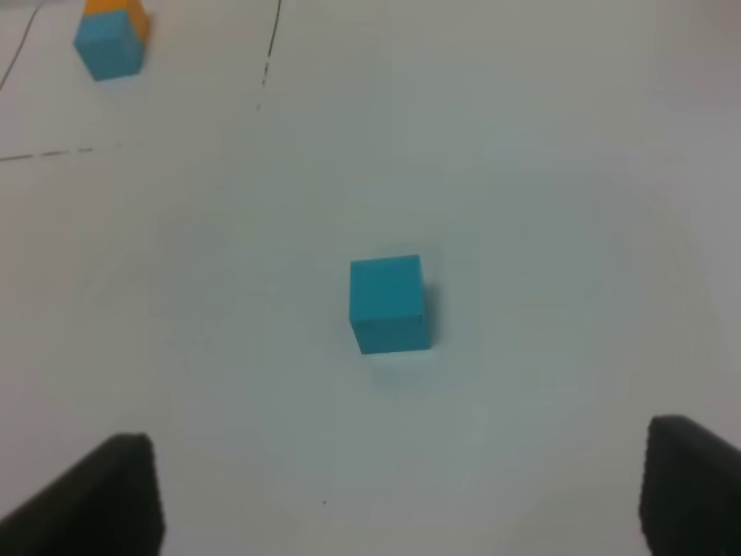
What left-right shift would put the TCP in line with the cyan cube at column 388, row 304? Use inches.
Right: 0.5 in
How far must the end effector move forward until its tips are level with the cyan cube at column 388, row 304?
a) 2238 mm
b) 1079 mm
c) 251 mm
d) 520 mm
c) 251 mm
